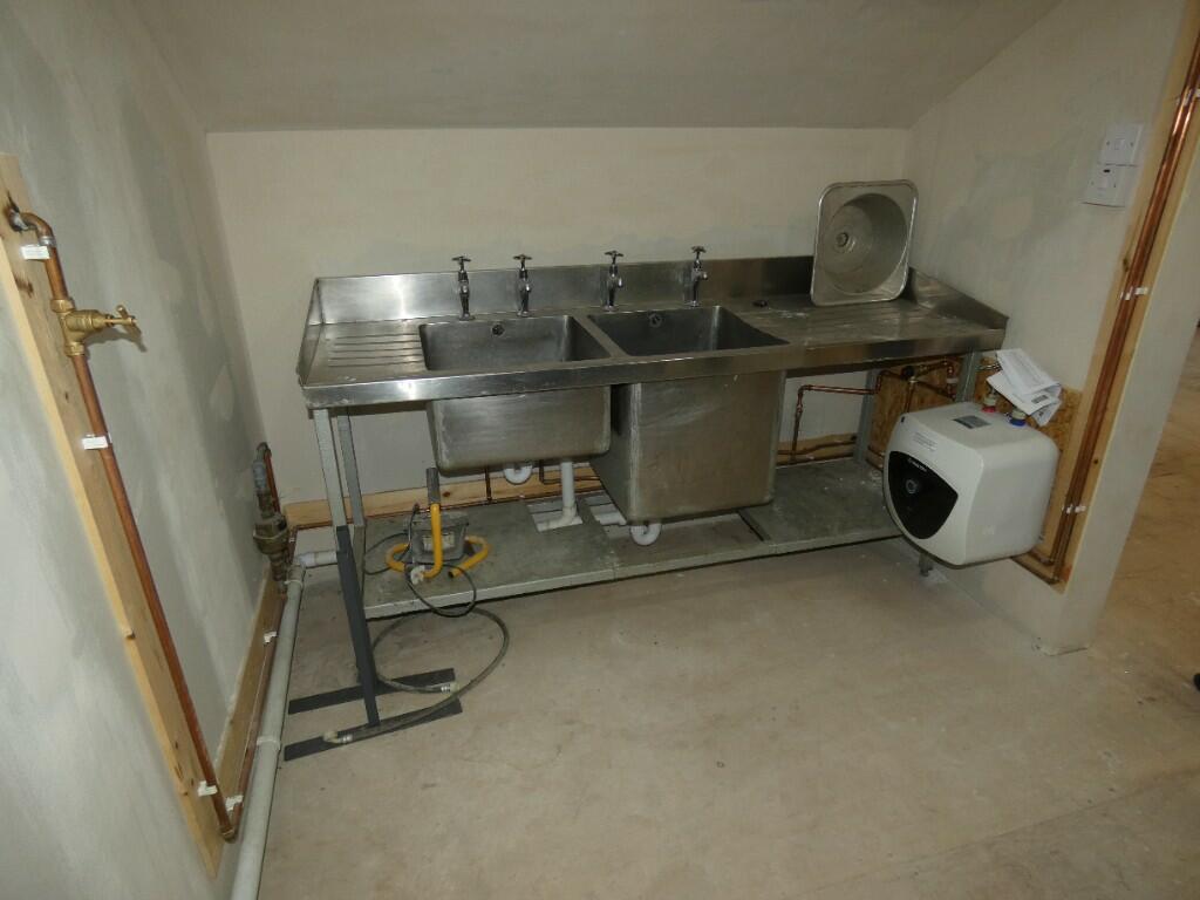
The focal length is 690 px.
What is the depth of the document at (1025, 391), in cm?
204.3
